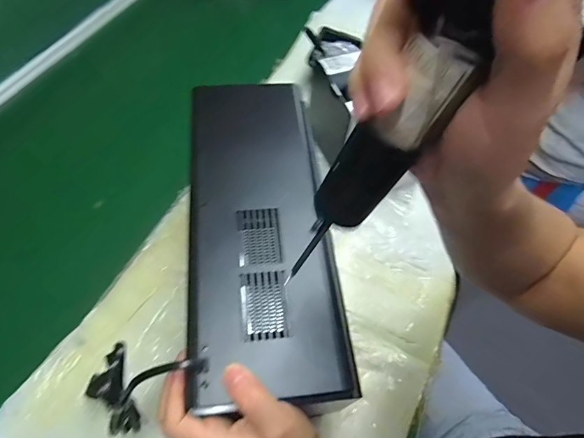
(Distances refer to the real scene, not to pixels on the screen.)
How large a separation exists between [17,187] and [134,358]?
45.5 cm

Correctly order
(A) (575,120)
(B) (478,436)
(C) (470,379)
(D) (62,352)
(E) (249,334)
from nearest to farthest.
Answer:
(E) (249,334) → (D) (62,352) → (B) (478,436) → (C) (470,379) → (A) (575,120)

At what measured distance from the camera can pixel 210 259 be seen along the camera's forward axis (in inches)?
13.75

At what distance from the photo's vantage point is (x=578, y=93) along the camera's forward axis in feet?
2.75

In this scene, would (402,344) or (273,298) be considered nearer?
(273,298)

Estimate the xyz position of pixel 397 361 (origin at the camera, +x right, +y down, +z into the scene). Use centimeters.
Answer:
(13.5, 18.3, 50.0)

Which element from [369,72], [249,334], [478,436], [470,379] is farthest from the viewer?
[470,379]

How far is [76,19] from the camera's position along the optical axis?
3.946ft

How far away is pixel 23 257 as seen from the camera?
72.1cm

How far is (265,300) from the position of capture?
0.33 m

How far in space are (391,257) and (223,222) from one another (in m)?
0.30

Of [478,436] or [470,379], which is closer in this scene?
[478,436]

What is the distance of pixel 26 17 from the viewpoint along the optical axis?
1055mm

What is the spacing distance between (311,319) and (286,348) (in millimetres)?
32

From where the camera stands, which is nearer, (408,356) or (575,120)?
(408,356)

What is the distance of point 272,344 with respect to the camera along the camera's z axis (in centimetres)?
31.3

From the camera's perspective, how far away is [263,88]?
0.48 meters

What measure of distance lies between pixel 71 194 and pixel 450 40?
79.9 centimetres

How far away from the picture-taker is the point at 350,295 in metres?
0.54

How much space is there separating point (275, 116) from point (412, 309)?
0.32m

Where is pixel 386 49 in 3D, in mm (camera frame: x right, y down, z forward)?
(38, -67, 155)

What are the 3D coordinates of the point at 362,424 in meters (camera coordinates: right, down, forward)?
(0.083, 0.242, 0.458)

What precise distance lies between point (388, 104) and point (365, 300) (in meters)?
0.42
